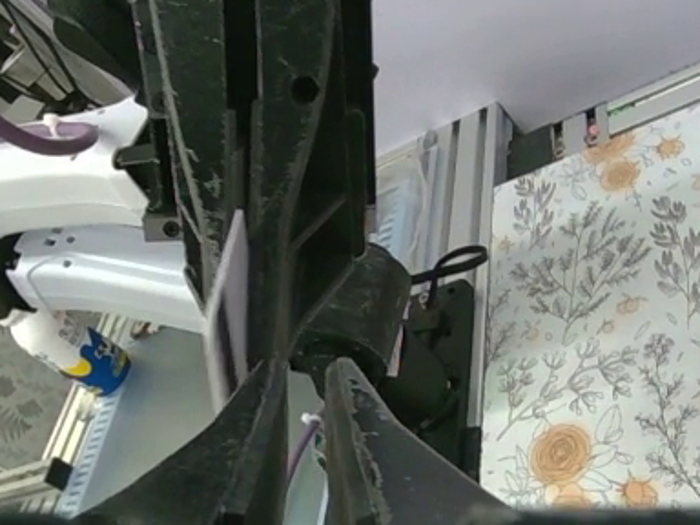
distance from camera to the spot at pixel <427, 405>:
53.5 centimeters
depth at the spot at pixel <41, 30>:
71.8 centimeters
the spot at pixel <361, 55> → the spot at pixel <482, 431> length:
33.9 centimeters
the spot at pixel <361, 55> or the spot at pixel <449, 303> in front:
the spot at pixel <361, 55>
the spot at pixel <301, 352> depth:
48.3 centimeters
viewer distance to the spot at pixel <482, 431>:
52.5 centimeters
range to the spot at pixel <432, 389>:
53.7 centimeters
